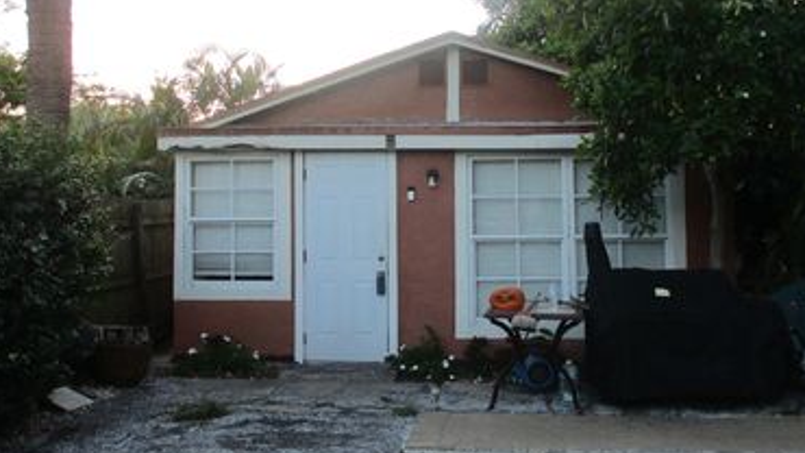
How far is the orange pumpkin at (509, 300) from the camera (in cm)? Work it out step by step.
Edge pixels: (488, 300), (526, 300)
Actual size ≈ 32.2 cm
Apparent size = 526 - 488 = 38 px
Focal length ≈ 860 px
Depth = focal length * actual size / apparent size = 860 * 32.2 / 38 = 728.7 cm
